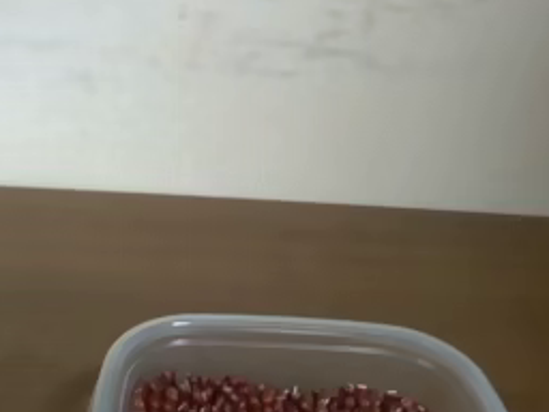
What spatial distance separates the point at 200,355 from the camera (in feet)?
1.01

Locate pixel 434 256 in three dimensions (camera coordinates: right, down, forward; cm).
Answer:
(12.5, 4.2, 56.7)

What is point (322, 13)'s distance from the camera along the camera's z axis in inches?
22.76

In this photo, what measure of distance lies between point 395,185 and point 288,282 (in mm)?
185

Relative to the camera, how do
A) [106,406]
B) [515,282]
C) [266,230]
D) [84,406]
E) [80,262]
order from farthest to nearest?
[266,230] > [515,282] > [80,262] > [84,406] > [106,406]

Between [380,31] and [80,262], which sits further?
[380,31]

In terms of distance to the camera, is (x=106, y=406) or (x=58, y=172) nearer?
(x=106, y=406)

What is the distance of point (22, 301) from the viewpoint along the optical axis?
441mm

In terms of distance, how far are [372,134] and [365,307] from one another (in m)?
0.19

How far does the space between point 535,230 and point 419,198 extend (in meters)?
0.10

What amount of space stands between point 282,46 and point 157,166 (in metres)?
0.15

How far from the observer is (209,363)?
1.020 feet

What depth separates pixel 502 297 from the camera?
51.9 centimetres

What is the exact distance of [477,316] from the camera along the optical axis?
1.602ft

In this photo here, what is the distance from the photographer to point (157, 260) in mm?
514

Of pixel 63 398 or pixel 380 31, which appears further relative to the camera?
pixel 380 31

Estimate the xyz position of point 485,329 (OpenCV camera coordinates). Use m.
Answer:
(0.140, 0.083, 0.475)

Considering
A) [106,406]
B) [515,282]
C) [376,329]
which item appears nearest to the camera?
[106,406]

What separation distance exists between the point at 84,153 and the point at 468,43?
0.33 metres

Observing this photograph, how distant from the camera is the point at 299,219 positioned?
60.7cm

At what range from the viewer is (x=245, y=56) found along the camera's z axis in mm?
586

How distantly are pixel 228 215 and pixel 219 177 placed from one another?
0.140ft

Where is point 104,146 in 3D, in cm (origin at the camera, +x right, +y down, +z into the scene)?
(-14.9, -5.1, 60.4)
